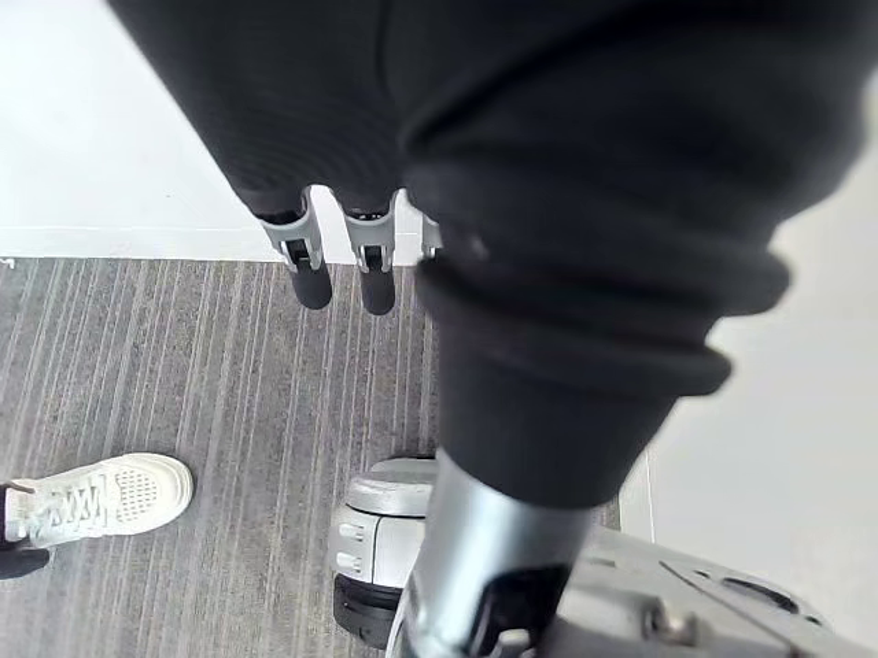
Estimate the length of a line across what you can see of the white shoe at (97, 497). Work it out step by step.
Physical size ≈ 9.2 cm
Edges: (92, 465), (103, 535)
Size in pixels = √((103 - 92)² + (535 - 465)²) = 71 px
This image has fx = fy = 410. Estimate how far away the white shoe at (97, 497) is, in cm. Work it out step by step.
Distance from the camera = focal length × physical size / size in pixels = 410 × 9.2 / 71 = 53.1 cm
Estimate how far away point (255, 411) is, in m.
0.608
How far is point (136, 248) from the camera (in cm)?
63.7
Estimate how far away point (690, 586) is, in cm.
11.8
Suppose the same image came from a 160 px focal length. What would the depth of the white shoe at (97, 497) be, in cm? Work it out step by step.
Distance from the camera = focal length × physical size / size in pixels = 160 × 9.2 / 71 = 20.7 cm
